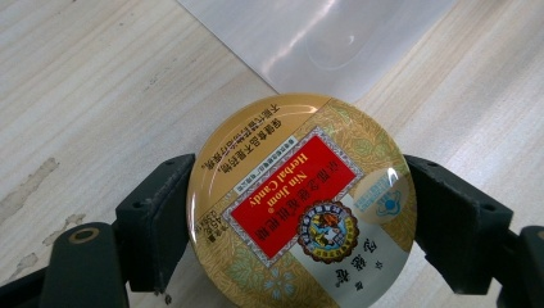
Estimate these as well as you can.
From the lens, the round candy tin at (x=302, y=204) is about 3.1 inches away.
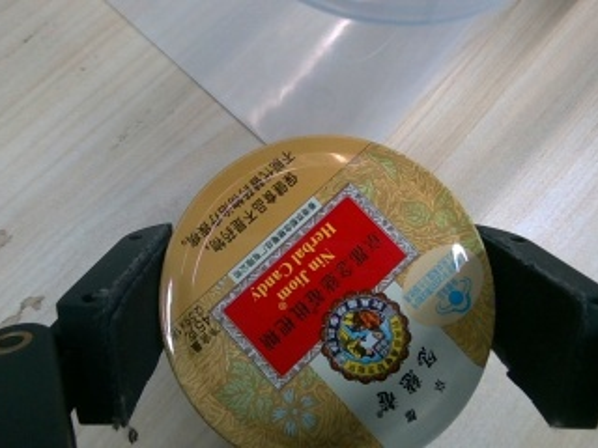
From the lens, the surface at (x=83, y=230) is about 5.7 inches away.
